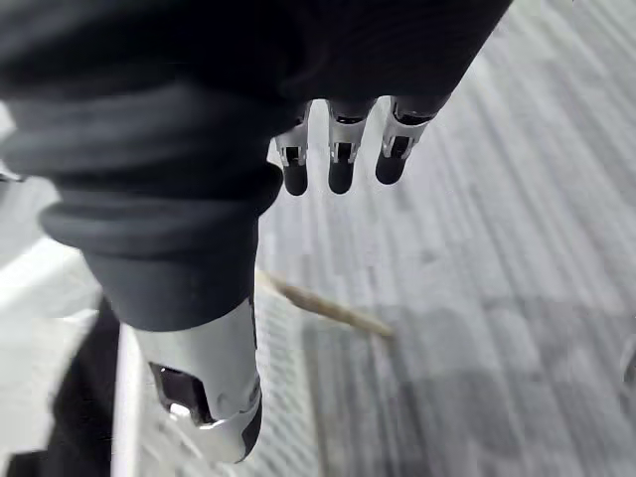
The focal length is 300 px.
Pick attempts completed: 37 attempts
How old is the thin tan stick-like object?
I can't tell its age from the photo.
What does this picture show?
It shows a close-up of a robotic hand above a grey, streaky surface with a thin tan object on it.
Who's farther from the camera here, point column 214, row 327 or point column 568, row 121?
Point column 568, row 121
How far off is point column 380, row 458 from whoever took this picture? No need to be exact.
~494 millimeters
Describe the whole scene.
A robotic hand with a dark covering and pale, dark-tipped fingers reaches down from the top of the view. Below it is a grey surface with a streaky, wood-like grain, along with a thin tan object and a whitish textured area. The left side shows blurry white and black shapes.
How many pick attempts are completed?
37 attempts.
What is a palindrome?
A palindrome is a word or phrase that reads the same forwards and backwards, such as "level".
